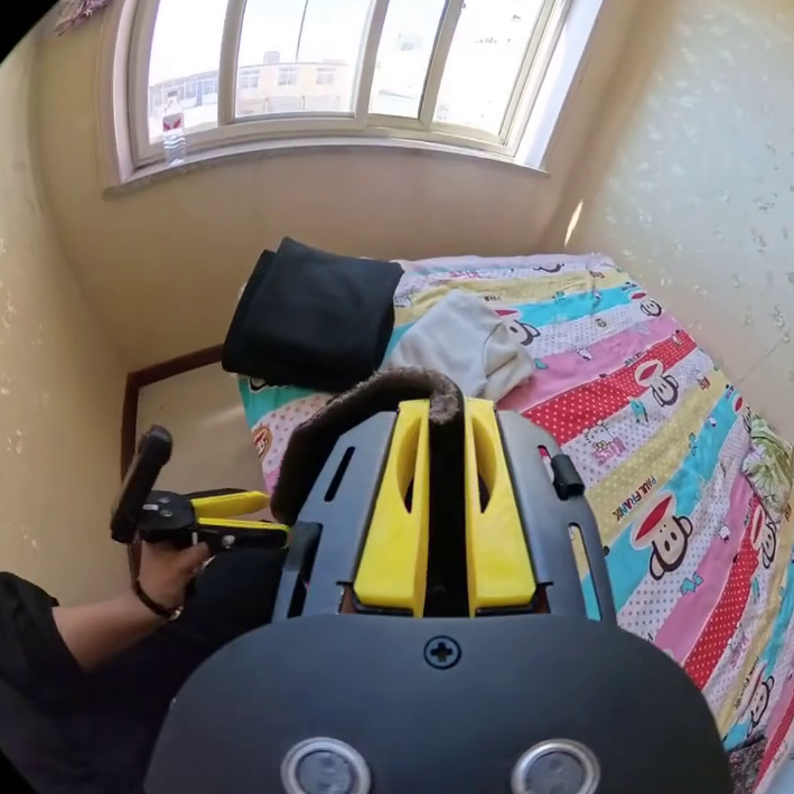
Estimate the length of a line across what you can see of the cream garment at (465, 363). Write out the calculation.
Real size ~ 24.6 cm
Edges: (421, 319), (500, 398)
Apparent size = sqrt((500 - 421)**2 + (398 - 319)**2) = 112 px
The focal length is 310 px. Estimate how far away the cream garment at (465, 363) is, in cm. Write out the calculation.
Depth = focal length * real size / apparent size = 310 * 24.6 / 112 = 68.1 cm
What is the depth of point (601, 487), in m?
0.60
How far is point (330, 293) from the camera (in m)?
0.58
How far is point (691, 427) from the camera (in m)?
0.80
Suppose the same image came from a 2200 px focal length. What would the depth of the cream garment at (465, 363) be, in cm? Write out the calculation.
Depth = focal length * real size / apparent size = 2200 * 24.6 / 112 = 483.2 cm
